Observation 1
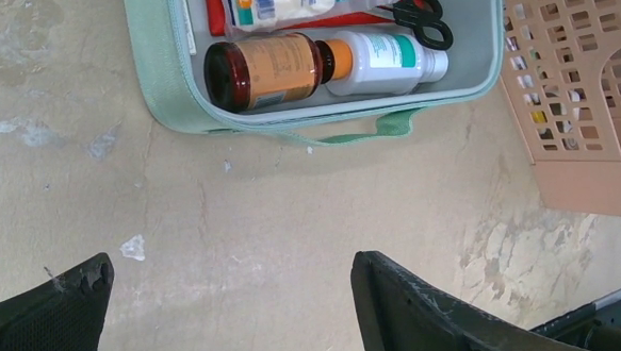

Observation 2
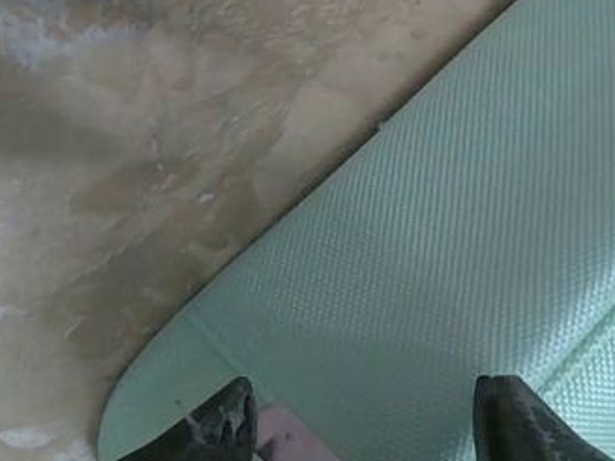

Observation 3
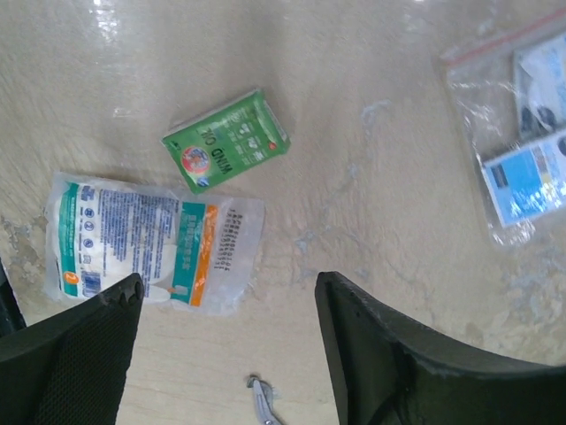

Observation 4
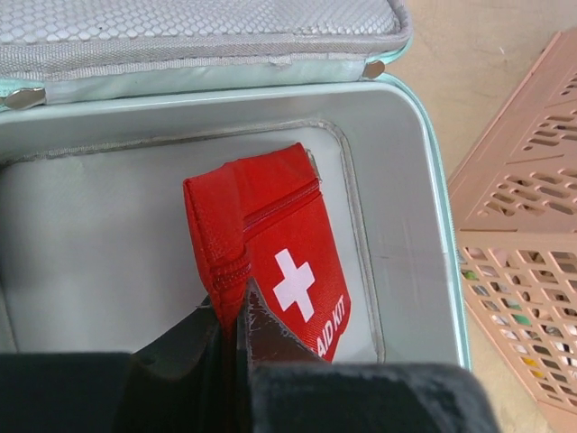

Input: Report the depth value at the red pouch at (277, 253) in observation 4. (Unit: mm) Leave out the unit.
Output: 193
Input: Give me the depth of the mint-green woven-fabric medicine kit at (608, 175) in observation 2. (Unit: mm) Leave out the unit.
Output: 170
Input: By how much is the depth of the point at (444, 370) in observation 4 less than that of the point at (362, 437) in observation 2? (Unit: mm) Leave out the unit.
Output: 124
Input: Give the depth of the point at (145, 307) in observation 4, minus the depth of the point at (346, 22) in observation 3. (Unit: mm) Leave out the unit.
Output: 38
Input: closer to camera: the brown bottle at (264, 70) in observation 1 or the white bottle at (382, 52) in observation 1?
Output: brown bottle
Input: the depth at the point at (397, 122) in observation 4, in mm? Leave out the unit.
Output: 248
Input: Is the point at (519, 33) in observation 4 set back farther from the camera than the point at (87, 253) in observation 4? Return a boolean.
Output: true
